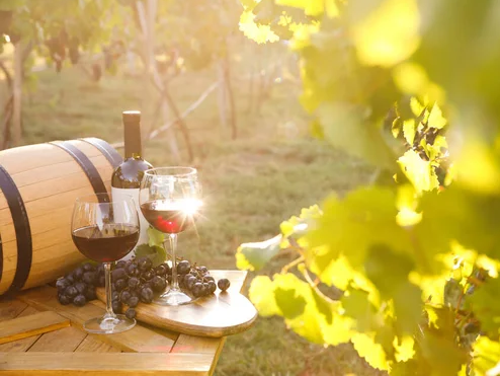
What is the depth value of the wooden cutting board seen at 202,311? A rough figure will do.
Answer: Approx. 154 cm
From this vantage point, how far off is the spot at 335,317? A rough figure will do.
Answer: Approx. 87 cm
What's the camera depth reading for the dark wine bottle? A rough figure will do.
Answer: Approx. 171 cm
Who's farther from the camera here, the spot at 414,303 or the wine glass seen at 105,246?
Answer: The wine glass seen at 105,246
